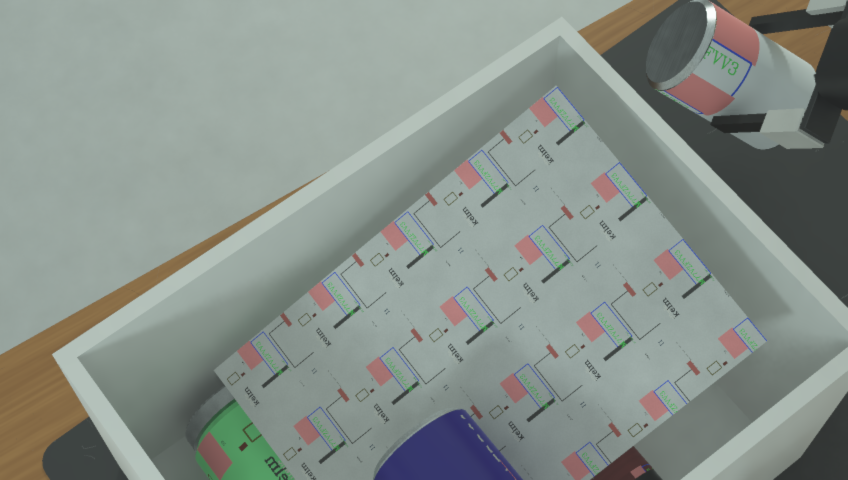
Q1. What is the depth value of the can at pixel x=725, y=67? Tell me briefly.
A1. Depth: 1.06 meters.

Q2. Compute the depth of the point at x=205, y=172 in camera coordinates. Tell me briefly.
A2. I'd estimate 2.15 meters.

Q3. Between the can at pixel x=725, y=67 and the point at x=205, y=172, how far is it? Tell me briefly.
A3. About 1.21 meters.

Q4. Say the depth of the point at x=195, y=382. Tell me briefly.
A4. The camera is 1.04 meters from the point at x=195, y=382.

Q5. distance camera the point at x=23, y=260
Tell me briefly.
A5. 2.09 meters.

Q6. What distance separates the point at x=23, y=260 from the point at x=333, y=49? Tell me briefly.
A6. Straight line: 0.55 meters.

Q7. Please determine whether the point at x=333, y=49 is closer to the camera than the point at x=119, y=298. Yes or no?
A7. No

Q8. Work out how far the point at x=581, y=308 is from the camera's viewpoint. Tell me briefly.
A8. The point at x=581, y=308 sits about 0.95 meters away.

